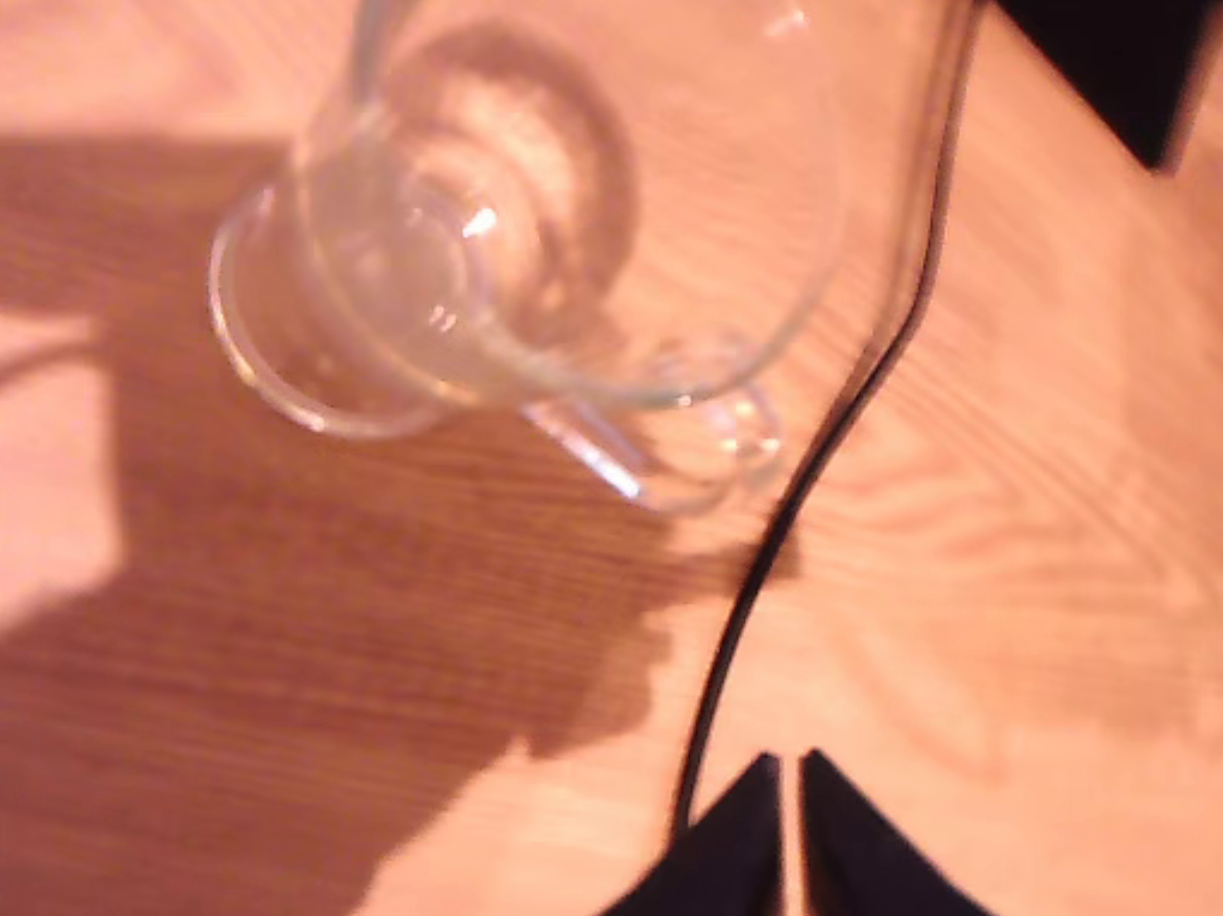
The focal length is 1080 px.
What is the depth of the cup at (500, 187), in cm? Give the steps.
Physical size: about 13.1 cm
Edges: (297, 140), (829, 263)
Size in pixels = sqrt((829 - 297)^2 + (263 - 140)^2) = 546 px
Depth = focal length * physical size / size in pixels = 1080 * 13.1 / 546 = 25.9 cm
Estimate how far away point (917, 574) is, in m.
0.304
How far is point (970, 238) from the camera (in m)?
0.318
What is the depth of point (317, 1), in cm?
21.5
